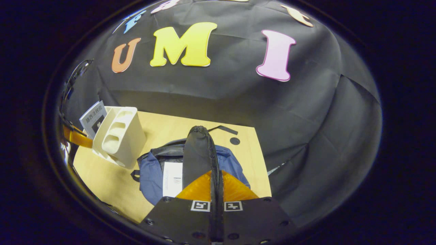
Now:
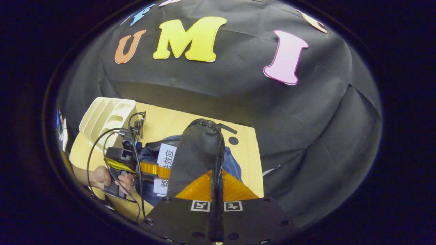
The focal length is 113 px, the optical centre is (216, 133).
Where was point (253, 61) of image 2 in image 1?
[246, 62]
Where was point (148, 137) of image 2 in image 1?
[150, 143]
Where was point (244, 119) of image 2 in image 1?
[243, 120]
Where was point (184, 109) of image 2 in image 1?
[184, 114]
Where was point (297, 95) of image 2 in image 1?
[292, 90]
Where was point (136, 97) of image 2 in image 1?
[136, 105]
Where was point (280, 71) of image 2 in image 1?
[272, 69]
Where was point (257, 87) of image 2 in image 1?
[252, 87]
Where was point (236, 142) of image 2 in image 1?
[238, 142]
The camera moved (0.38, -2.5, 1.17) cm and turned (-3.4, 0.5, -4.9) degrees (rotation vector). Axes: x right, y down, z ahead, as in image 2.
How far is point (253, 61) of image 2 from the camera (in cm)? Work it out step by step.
In image 1: (246, 62)
Lens distortion: too large to triangulate
Depth by eye ~ 36.4 cm
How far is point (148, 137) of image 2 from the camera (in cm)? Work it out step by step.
In image 1: (150, 143)
Lens distortion: too large to triangulate
Depth by eye ~ 48.9 cm
